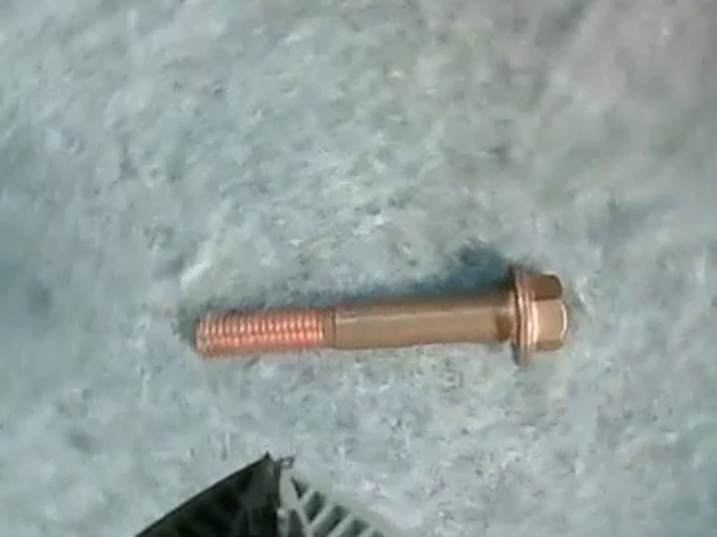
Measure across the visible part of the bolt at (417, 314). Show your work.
Real size: about 7.5 cm
Endpoints: (208, 314), (567, 314)
Apparent size = 567 - 208 = 359 px
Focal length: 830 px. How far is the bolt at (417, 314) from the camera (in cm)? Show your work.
Distance = focal length * real size / apparent size = 830 * 7.5 / 359 = 17.3 cm
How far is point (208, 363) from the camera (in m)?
0.18
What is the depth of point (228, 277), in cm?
17.5
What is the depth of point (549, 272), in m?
0.17
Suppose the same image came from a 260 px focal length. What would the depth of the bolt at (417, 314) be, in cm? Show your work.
Distance = focal length * real size / apparent size = 260 * 7.5 / 359 = 5.4 cm
